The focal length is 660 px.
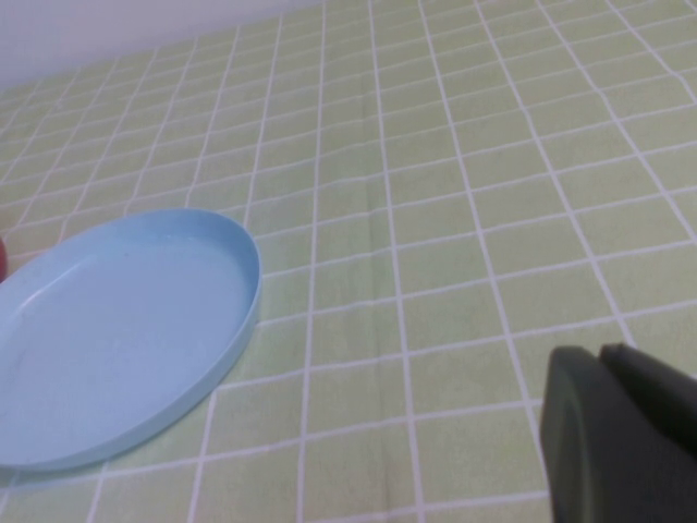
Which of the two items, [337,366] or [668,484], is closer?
[668,484]

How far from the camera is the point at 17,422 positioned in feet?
1.131

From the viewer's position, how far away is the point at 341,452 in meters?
0.283

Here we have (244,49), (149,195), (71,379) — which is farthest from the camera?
(244,49)

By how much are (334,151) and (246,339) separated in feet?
0.602

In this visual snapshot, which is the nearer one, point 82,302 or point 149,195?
point 82,302

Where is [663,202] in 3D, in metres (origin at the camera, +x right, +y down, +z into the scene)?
(0.166, -0.038, 0.348)

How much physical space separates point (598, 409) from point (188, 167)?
0.469 meters

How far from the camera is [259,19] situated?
0.751m

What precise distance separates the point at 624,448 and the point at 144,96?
2.172ft

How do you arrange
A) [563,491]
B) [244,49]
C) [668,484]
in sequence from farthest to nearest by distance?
[244,49], [563,491], [668,484]

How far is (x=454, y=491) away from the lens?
0.847 ft

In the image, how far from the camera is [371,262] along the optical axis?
369 mm

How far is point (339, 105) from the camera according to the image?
52.7 cm

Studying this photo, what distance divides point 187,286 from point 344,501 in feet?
0.587

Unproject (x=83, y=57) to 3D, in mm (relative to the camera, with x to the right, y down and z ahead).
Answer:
(-316, -263, 802)

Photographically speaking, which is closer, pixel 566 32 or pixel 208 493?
pixel 208 493

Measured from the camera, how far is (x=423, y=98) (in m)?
0.497

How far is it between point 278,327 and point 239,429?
0.206 ft

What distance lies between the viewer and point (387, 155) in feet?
1.475

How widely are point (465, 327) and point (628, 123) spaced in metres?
0.187

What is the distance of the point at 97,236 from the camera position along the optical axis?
0.441 meters

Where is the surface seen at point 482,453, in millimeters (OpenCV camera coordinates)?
(55, 72, 267)
